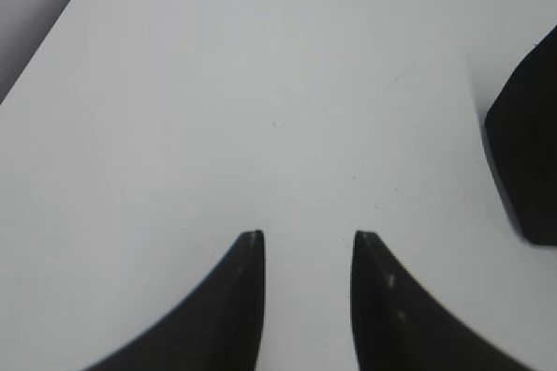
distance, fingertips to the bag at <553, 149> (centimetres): 30.6
